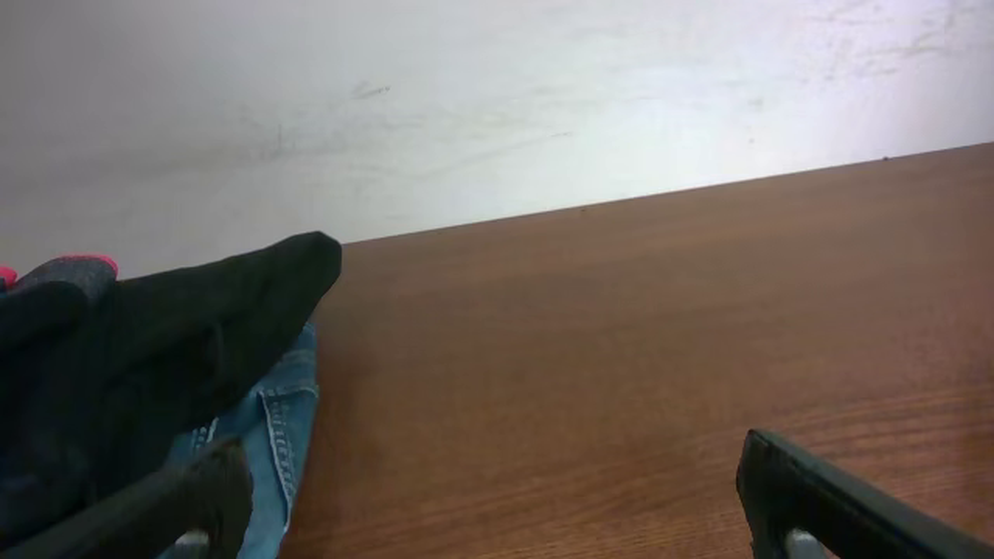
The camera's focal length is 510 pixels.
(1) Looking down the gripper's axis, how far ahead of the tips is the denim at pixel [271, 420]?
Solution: Around 175 mm forward.
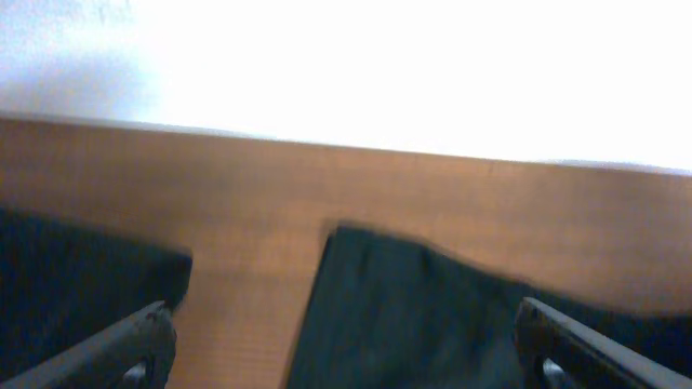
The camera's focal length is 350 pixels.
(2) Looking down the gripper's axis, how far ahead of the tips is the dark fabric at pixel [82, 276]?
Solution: Around 92 mm forward.
